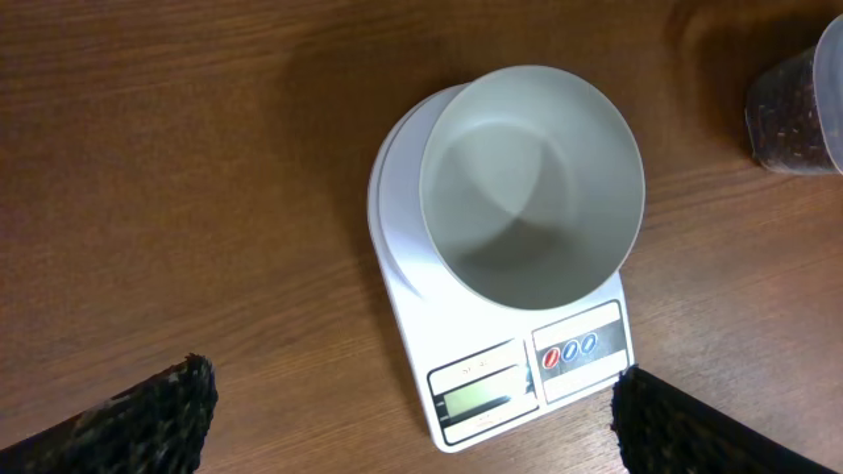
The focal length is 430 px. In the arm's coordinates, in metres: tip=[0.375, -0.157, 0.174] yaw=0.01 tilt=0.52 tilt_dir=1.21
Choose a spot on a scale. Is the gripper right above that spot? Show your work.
Scale: pixel (505, 364)
Going straight down, the gripper lands at: (362, 295)
Offset right in the picture ≈ 0.092 m
Offset up in the picture ≈ -0.043 m
Picture right, in the arm's axes = (cos(yaw), sin(yaw)) = (cos(0.01), sin(0.01)) = (1.000, 0.010)
Picture up, in the arm's axes = (-sin(yaw), cos(yaw)) = (-0.010, 1.000)
Move = offset right × picture right + offset up × picture up = 0.092 × (1.000, 0.010) + (-0.043) × (-0.010, 1.000) = (0.092, -0.042) m
New position = tip + move = (0.375, -0.157) + (0.092, -0.042) = (0.467, -0.199) m
Length of the move = √(0.092² + (-0.042)²) = 0.101 m
Lined up (within 0.02 m)? 0.101 ≥ 0.02, so no
